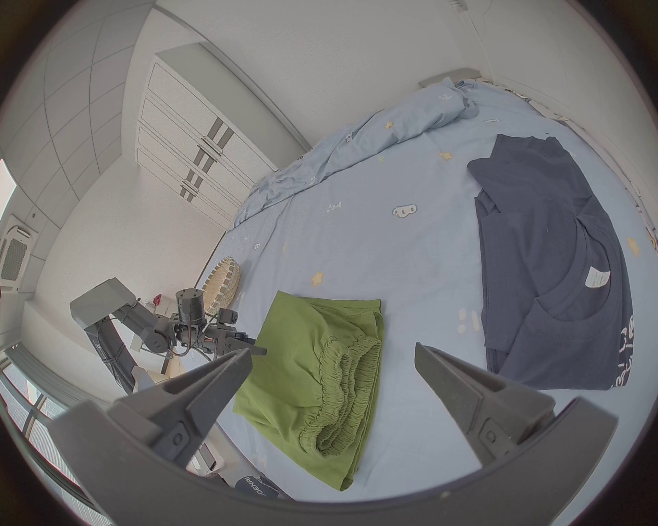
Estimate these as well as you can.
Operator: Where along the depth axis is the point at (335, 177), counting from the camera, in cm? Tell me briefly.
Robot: The distance between the lens and the point at (335, 177) is 63.7 centimetres.
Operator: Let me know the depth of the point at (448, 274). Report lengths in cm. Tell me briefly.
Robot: The point at (448, 274) lies at roughly 22.9 centimetres from the camera.
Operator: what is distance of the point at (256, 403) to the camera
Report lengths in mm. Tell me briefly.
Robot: In camera coordinates, the point at (256, 403) has a depth of 227 millimetres.
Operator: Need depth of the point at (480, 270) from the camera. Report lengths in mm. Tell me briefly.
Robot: The range from the camera to the point at (480, 270) is 202 millimetres.
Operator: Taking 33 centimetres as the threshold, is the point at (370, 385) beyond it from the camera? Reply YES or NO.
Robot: NO
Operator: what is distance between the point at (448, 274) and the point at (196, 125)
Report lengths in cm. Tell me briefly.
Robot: The point at (448, 274) and the point at (196, 125) sit about 187.4 centimetres from each other.
